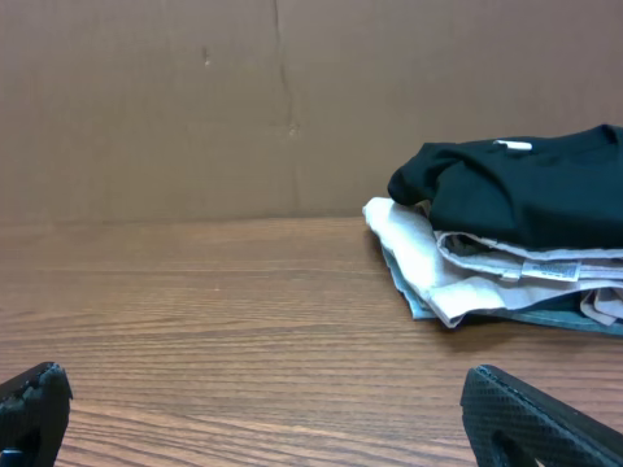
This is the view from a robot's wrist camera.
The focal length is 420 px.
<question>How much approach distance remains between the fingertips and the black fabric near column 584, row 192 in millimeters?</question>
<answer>225</answer>
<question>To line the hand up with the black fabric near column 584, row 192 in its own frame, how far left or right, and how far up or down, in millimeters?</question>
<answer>237 to the right / 32 down</answer>
